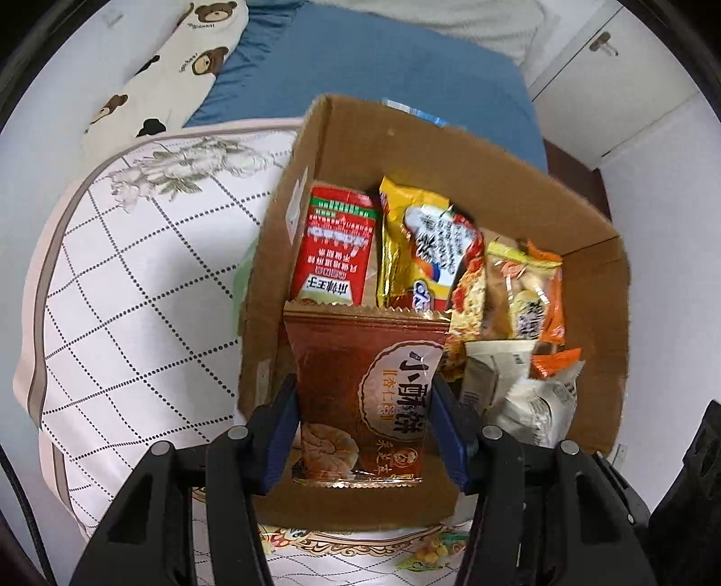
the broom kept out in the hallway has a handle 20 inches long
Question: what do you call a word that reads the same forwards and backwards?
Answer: a palindrome

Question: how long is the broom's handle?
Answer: 20 inches

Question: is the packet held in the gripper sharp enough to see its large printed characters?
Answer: yes, they're clear

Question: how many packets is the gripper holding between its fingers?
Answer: just one

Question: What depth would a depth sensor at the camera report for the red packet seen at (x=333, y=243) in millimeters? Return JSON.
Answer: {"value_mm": 221}

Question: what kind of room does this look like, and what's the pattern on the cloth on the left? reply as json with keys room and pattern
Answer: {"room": "bedroom", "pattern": "dotted diamond grid with flowers"}

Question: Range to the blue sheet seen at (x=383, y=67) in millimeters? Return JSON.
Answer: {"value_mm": 667}

